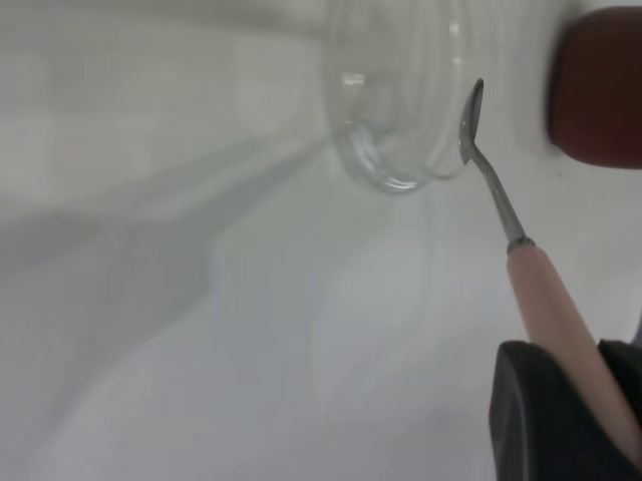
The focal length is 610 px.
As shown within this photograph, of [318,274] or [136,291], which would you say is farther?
[318,274]

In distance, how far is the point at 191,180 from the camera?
6.63 inches

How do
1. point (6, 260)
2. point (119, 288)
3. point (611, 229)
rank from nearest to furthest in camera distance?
point (6, 260)
point (119, 288)
point (611, 229)

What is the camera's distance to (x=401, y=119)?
24.6 cm

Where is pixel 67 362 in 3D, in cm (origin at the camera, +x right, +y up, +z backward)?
(-6.3, -2.8, -14.9)

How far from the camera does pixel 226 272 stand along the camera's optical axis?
0.19 m

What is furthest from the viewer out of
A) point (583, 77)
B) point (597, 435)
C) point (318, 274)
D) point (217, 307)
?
point (583, 77)

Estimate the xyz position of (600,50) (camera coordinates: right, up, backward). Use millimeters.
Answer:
(149, 108, -338)

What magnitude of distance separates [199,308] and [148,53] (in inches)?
2.82

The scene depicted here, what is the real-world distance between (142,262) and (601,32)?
0.970ft

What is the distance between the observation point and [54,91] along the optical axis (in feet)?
0.44

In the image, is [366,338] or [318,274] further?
[366,338]

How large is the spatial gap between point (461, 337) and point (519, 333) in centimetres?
9.8

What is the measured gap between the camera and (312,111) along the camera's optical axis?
20.2 cm

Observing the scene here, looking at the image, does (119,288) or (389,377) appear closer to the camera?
(119,288)

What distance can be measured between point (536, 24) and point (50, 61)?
275mm

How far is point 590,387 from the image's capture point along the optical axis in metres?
0.10

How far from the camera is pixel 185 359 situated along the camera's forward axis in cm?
18.0

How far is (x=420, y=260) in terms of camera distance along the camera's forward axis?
28.5cm

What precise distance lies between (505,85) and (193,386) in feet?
0.74

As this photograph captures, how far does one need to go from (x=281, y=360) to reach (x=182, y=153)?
8.6cm

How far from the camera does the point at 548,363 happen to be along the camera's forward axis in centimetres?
11.2

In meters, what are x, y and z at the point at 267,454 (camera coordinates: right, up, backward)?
(-0.022, -0.075, -0.222)
